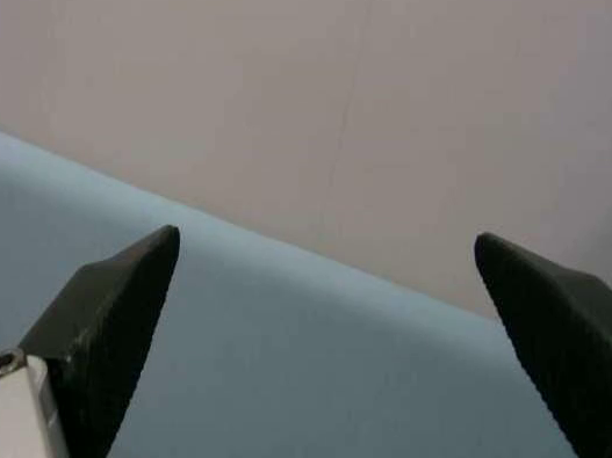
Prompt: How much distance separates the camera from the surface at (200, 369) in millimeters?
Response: About 642 mm.

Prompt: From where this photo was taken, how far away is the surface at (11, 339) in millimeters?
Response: About 662 mm.

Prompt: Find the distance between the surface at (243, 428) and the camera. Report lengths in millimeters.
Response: About 656 mm.

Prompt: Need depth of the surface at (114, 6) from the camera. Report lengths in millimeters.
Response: About 646 mm.

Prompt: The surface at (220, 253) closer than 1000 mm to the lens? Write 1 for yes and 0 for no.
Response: 1

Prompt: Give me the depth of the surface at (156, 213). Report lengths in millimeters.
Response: About 656 mm.

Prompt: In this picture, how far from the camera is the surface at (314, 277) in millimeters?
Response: About 665 mm.

